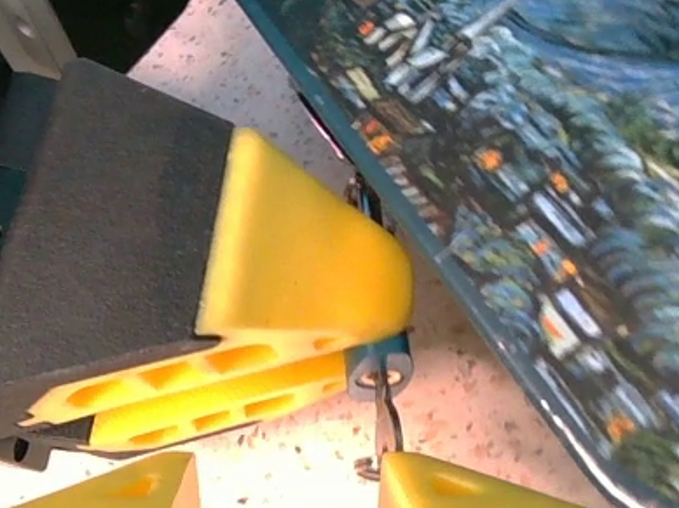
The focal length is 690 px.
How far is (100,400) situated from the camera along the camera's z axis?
10.9cm

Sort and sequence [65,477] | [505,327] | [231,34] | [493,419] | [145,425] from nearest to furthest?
[505,327], [145,425], [493,419], [65,477], [231,34]

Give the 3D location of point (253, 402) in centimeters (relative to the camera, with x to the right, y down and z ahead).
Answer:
(-1.7, 2.9, 13.2)

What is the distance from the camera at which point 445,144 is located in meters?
0.101

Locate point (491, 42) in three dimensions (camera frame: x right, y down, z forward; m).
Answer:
(0.022, -0.031, 0.102)

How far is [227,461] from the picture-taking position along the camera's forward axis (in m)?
0.180

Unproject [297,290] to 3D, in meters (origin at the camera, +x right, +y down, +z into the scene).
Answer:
(-0.007, 0.006, 0.106)

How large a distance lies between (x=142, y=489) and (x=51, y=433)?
0.060m

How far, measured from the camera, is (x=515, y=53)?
0.099 metres

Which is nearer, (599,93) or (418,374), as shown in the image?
(599,93)

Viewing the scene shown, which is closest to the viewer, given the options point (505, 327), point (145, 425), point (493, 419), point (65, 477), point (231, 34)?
point (505, 327)

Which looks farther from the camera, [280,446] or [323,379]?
[280,446]

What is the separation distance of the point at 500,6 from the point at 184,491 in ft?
0.267

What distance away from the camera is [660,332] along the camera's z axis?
0.079m

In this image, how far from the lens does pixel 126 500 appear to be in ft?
0.250

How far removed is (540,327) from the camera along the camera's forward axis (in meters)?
0.087

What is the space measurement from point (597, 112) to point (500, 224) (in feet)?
0.061

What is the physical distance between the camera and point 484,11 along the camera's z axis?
10.4cm

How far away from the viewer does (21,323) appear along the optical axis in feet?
0.311

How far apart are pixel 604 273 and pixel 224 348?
53mm

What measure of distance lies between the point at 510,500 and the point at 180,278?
52mm

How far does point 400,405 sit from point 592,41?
10.0cm

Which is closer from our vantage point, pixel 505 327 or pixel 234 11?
pixel 505 327
